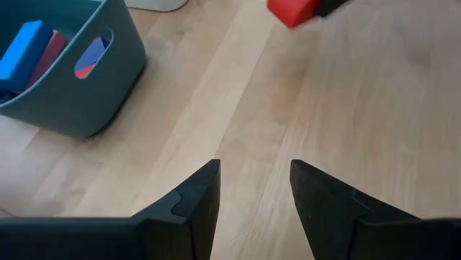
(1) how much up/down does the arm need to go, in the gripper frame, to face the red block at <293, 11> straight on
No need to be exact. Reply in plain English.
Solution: Offset is 77 mm up.
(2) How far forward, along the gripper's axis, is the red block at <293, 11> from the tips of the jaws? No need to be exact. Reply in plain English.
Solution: 66 mm from the fingertips.
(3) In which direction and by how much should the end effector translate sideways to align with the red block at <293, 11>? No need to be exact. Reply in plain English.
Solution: 28 mm to the right, approximately.
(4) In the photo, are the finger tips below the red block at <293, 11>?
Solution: Yes.
